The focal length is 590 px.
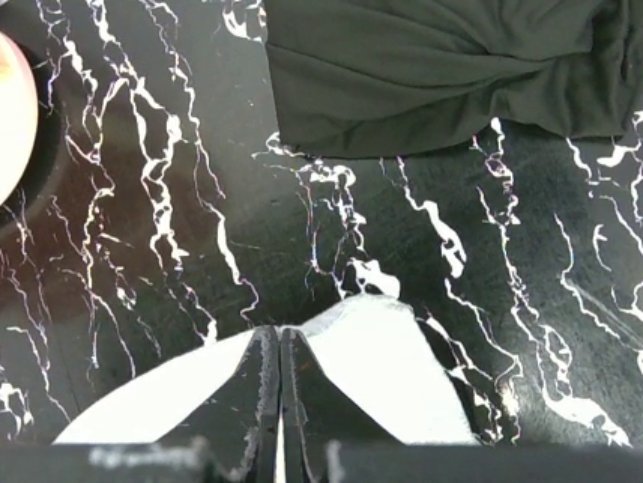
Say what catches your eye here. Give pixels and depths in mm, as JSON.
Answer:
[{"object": "black t-shirt", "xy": [463, 20], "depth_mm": 342}]

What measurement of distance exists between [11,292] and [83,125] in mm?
149

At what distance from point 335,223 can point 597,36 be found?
18.7cm

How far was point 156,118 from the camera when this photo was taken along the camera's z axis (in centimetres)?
44.7

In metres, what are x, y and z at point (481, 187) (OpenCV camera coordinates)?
(0.100, -0.034, 0.379)

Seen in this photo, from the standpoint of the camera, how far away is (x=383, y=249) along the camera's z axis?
1.281 feet

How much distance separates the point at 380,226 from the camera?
1.288 feet

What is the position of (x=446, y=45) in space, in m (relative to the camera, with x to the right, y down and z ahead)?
(0.071, -0.111, 0.342)

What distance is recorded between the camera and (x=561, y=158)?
368 millimetres

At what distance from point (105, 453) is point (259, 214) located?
0.386m

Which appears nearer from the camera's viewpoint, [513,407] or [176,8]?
[513,407]

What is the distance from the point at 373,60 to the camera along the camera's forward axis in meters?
0.357

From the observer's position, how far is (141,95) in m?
0.453

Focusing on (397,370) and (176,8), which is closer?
(397,370)

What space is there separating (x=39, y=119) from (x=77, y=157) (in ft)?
0.173

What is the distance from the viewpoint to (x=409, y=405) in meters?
0.364

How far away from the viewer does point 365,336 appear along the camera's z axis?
0.379 metres
